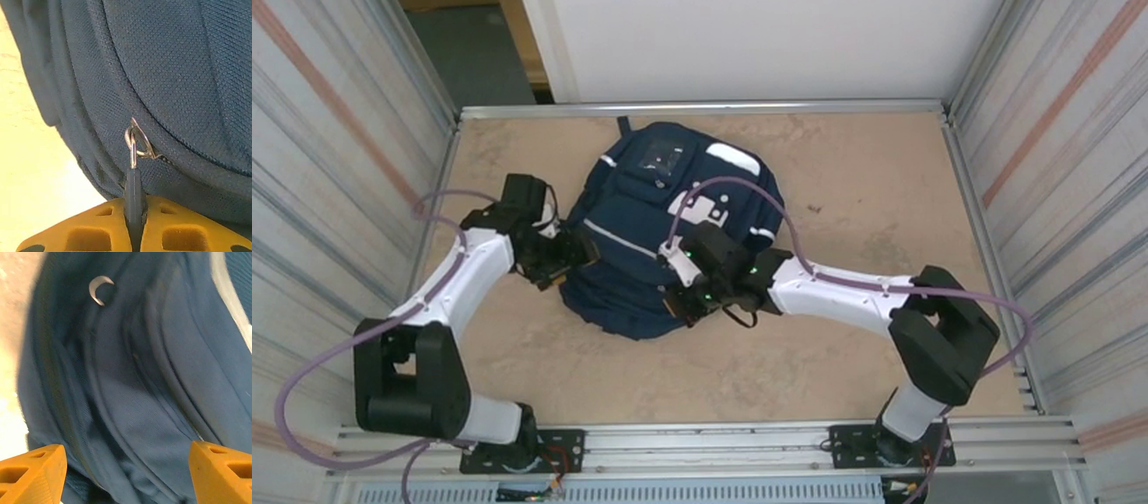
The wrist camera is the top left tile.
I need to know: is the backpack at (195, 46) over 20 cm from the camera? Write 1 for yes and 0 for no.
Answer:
0
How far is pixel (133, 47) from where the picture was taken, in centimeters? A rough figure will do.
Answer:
Maybe 9 cm.
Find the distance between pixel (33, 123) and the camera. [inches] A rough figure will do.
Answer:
Around 9 in.
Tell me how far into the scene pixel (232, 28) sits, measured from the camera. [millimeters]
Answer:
Its depth is about 85 mm.
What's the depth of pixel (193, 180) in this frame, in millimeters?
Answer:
The depth is 93 mm.
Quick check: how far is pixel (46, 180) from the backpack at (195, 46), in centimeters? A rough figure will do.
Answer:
About 16 cm, straight-line.
